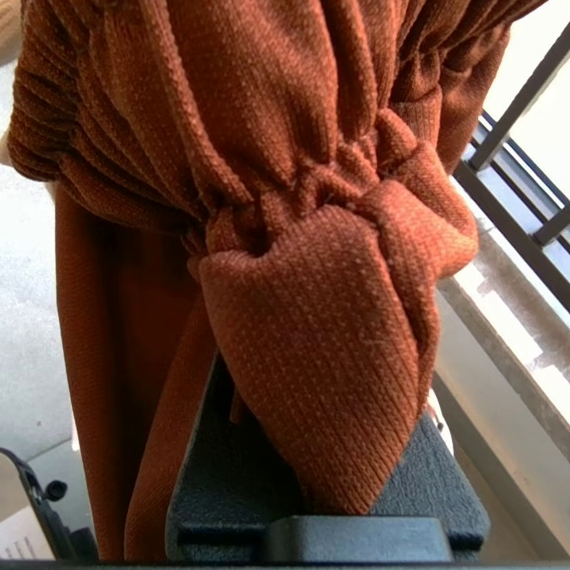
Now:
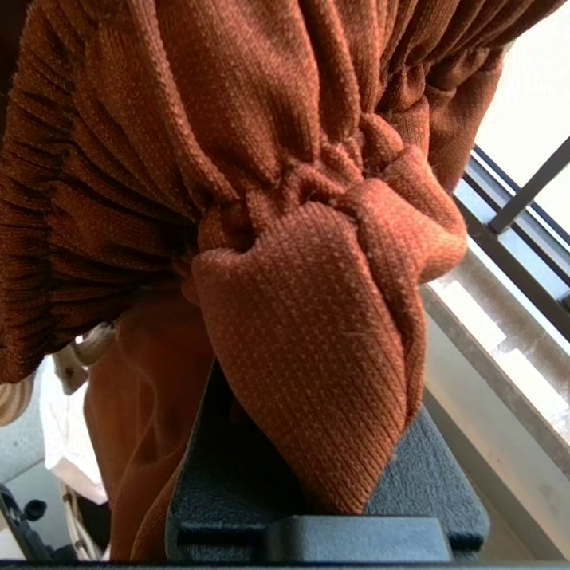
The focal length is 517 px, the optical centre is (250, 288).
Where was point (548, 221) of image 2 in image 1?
out of view
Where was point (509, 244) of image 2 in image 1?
[554, 257]
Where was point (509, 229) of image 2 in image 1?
[554, 242]
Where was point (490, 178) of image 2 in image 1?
[538, 188]
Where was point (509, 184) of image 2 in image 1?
[557, 195]
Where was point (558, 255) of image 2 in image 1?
out of view
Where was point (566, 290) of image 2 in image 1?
out of view
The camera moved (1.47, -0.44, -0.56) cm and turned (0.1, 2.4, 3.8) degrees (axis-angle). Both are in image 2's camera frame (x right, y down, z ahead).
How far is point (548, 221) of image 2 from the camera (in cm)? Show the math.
Match in image 1: out of view, so can't triangulate
Depth by eye ~ 63.3 cm
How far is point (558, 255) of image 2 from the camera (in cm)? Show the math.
Match in image 1: out of view, so can't triangulate
Depth by eye ~ 61.6 cm
